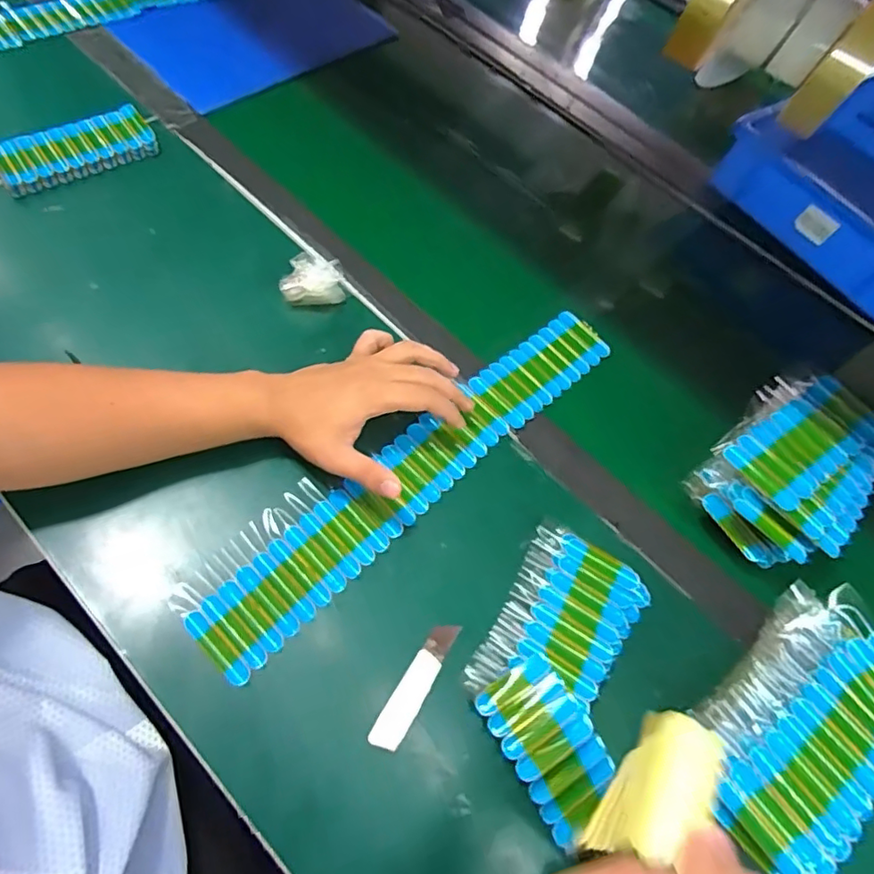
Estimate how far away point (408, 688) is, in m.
0.40
